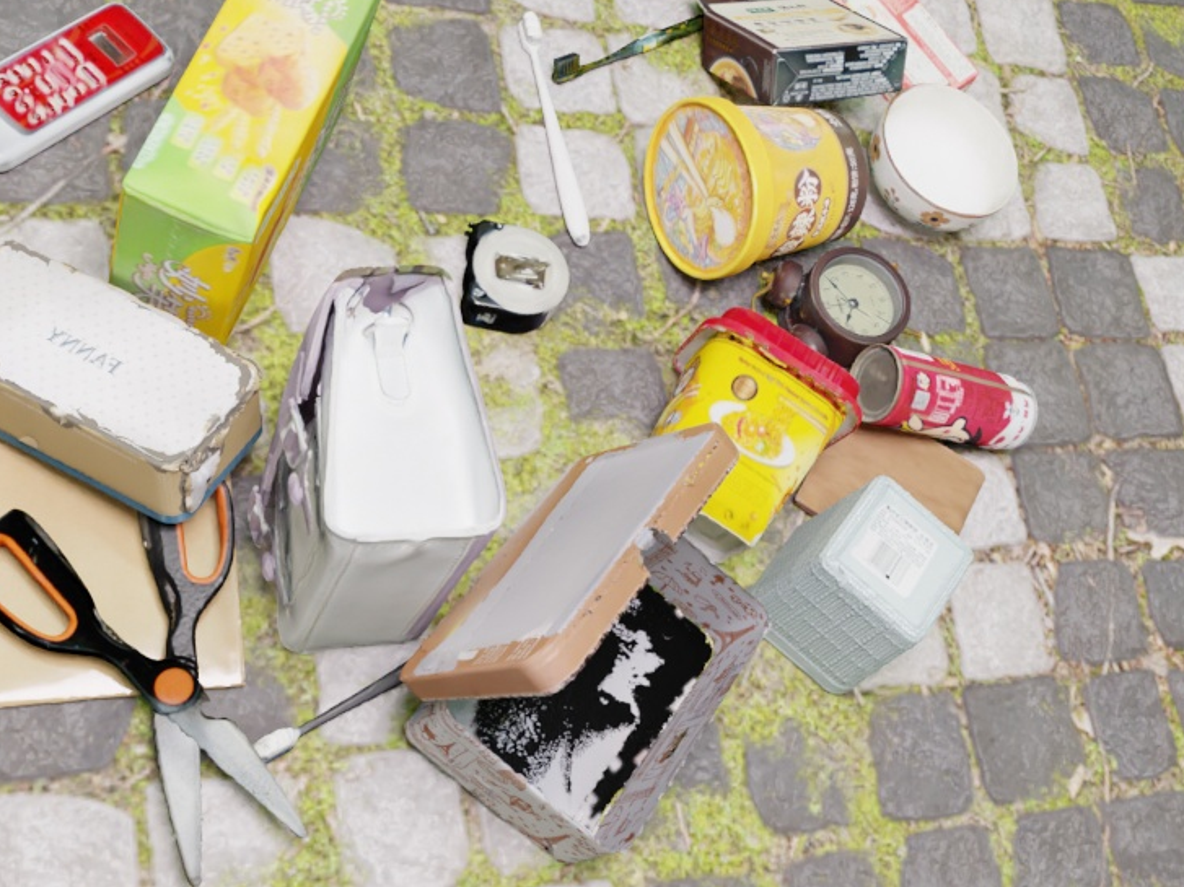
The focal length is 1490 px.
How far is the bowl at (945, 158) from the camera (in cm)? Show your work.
Edges: (870, 165), (1018, 165)
Actual span ≈ 10.9 cm
Span in pixels = 1018 − 870 = 148 px
Depth = focal length × actual span ÷ span in pixels = 1490 × 10.9 ÷ 148 = 109.7 cm
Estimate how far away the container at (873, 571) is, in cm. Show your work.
Edges: (925, 507), (792, 662)
Actual span ≈ 12.5 cm
Span in pixels = √((925 − 792)² + (662 − 507)²) = 204 px
Depth = focal length × actual span ÷ span in pixels = 1490 × 12.5 ÷ 204 = 91.3 cm
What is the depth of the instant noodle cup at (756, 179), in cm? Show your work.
Edges: (641, 186), (869, 186)
Actual span ≈ 15.3 cm
Span in pixels = 869 − 641 = 228 px
Depth = focal length × actual span ÷ span in pixels = 1490 × 15.3 ÷ 228 = 100.0 cm
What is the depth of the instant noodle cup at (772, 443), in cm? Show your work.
Edges: (847, 370), (694, 543)
Actual span ≈ 14.3 cm
Span in pixels = √((847 − 694)² + (543 − 370)²) = 231 px
Depth = focal length × actual span ÷ span in pixels = 1490 × 14.3 ÷ 231 = 92.2 cm
